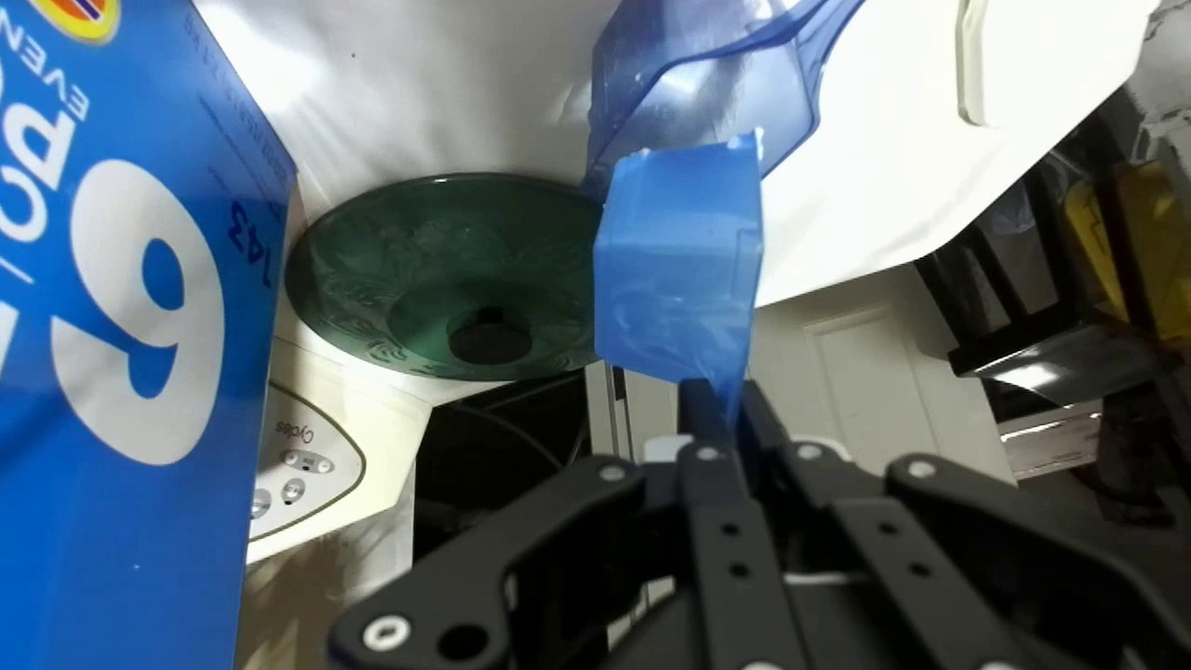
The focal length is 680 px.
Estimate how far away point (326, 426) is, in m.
0.50
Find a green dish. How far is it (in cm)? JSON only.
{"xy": [437, 250], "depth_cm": 36.8}
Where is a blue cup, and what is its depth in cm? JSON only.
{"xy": [725, 101], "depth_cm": 22.8}
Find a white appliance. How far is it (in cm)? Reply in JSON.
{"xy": [446, 101], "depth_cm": 30.2}
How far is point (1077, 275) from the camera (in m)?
1.20
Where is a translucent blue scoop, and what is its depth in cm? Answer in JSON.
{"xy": [679, 270], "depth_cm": 16.0}
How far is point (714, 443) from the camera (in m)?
0.13
